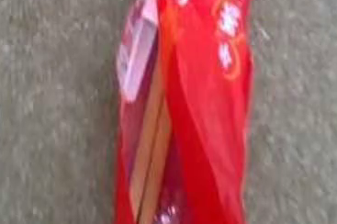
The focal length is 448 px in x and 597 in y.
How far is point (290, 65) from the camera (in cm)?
21.9
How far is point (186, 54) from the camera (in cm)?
16.8
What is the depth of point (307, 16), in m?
0.228
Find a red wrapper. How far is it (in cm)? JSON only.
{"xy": [190, 84], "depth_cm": 16.3}
